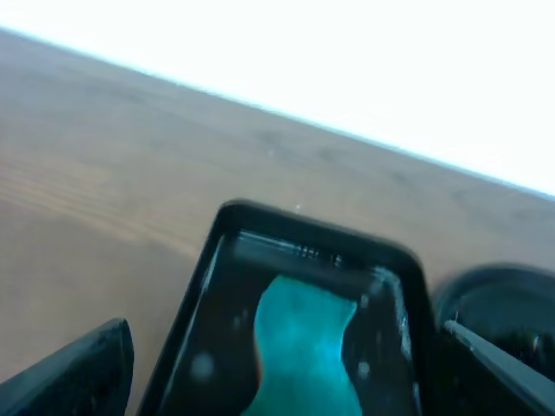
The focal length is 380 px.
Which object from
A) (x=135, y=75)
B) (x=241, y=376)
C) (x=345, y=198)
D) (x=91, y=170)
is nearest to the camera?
(x=241, y=376)

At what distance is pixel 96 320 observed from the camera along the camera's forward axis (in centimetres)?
25.7

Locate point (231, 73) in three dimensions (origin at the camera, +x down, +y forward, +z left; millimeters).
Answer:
(-206, 575, 70)

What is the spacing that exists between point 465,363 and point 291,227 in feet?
0.857

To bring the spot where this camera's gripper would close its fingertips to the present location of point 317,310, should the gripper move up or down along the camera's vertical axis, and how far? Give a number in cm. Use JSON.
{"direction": "down", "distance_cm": 4.0}

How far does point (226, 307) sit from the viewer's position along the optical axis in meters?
0.286

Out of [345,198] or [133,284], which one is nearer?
[133,284]

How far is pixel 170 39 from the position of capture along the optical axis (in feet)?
1.832

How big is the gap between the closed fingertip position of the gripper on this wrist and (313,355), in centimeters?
16.4

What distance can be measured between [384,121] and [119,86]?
396 mm

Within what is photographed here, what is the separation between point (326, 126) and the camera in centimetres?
60.3

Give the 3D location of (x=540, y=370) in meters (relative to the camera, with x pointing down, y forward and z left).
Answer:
(0.143, 0.322, -0.231)

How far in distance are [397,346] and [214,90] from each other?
462 millimetres

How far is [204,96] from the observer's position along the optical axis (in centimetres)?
57.2

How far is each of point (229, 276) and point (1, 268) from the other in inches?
6.40

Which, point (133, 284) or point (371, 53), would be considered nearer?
point (133, 284)

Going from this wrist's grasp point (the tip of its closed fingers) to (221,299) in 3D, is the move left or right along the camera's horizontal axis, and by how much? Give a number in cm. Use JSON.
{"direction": "left", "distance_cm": 4.4}

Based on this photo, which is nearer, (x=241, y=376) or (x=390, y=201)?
(x=241, y=376)

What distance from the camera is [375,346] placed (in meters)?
0.294

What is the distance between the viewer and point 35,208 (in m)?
0.318

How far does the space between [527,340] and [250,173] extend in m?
0.328

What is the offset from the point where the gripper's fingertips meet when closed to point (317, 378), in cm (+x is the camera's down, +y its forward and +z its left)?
(7.2, 13.7, -2.4)

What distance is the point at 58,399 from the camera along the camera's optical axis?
0.067m

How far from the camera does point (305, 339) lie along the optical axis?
0.251 metres

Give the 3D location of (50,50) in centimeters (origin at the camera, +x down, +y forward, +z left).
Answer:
(-23.2, 55.4, 33.5)

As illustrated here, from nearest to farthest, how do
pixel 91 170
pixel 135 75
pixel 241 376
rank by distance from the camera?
pixel 241 376
pixel 91 170
pixel 135 75

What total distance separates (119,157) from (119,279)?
0.164 metres
